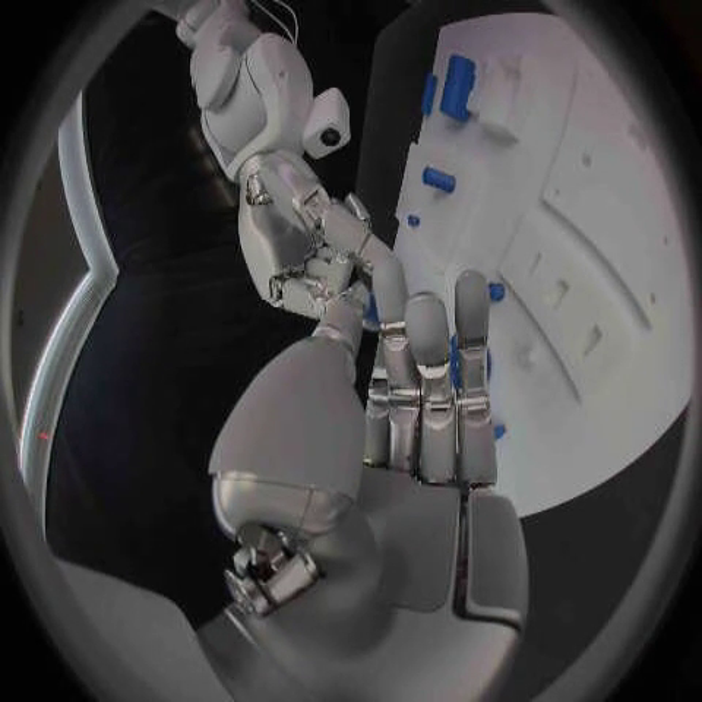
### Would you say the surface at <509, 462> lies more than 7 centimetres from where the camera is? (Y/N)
Y

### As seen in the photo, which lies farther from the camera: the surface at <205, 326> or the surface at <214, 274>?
The surface at <214, 274> is deeper.

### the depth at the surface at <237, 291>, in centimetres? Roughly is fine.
83 centimetres from the camera.

